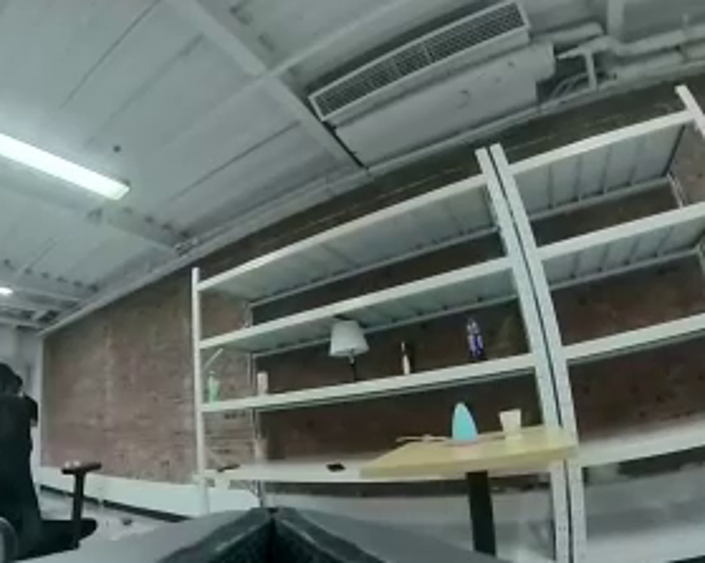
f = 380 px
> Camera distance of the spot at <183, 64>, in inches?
Estimated at 76.3 inches.
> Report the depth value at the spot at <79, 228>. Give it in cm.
Estimated at 316.4 centimeters.
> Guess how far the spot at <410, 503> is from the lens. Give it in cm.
About 216.2 centimeters from the camera.
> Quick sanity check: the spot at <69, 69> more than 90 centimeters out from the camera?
yes
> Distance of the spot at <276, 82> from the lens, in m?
Looks like 2.018 meters.
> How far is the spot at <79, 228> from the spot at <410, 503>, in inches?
Just about 147.4 inches.
